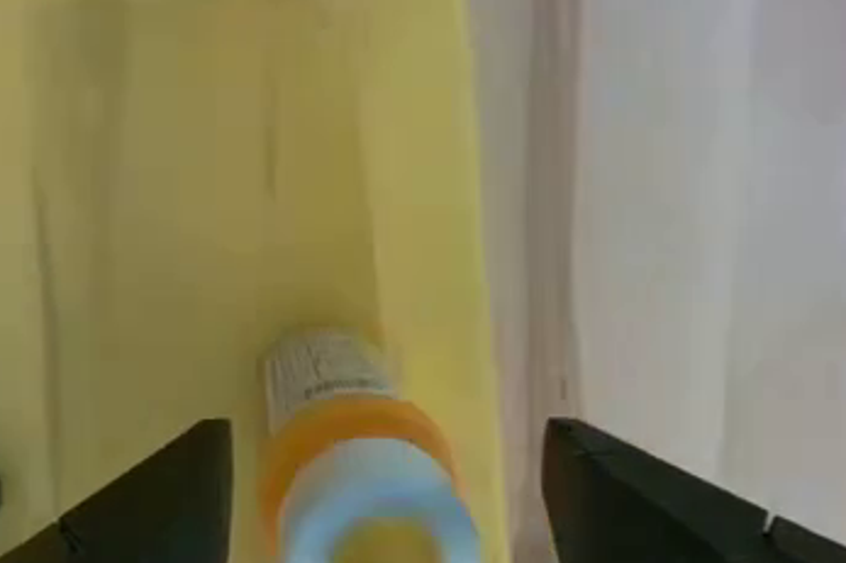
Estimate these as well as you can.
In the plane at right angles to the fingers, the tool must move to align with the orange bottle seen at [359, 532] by 0.7 centimeters to the left and 0.6 centimeters down.
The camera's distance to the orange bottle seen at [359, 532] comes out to 10.5 centimeters.
